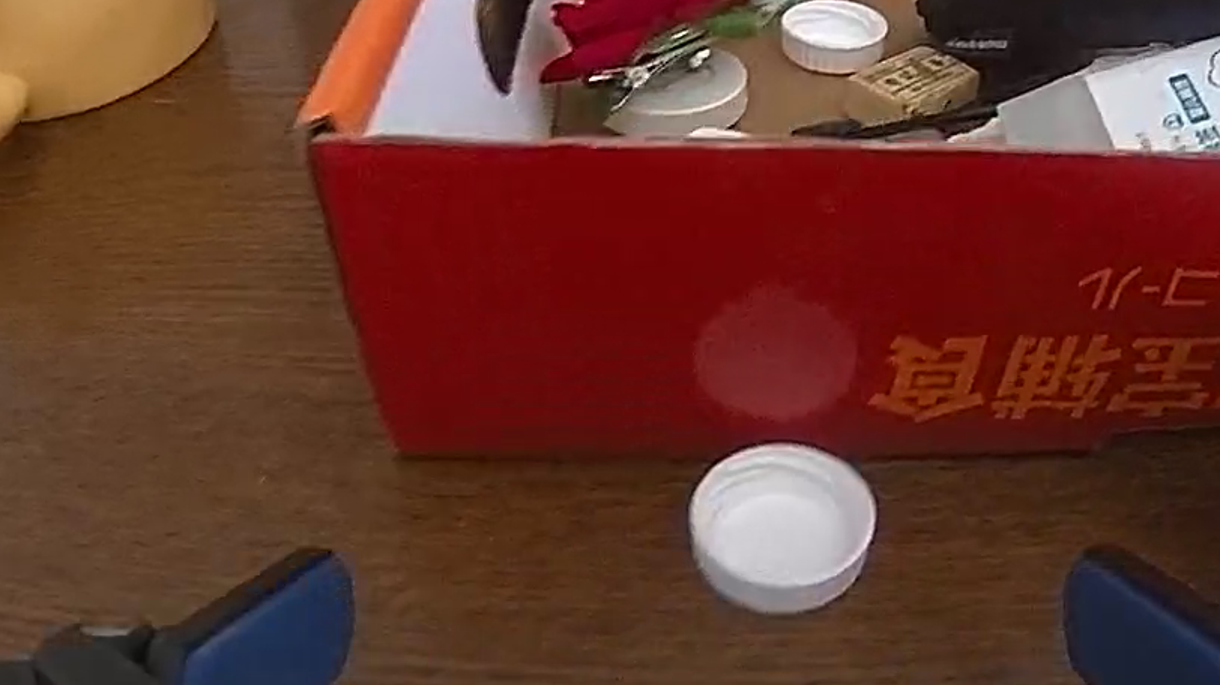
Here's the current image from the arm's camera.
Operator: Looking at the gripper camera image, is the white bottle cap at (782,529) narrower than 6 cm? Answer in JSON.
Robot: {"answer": true}
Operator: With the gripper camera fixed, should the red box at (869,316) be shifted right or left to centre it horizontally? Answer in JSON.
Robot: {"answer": "left"}
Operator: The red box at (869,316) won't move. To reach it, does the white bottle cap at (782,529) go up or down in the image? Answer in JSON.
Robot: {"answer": "up"}
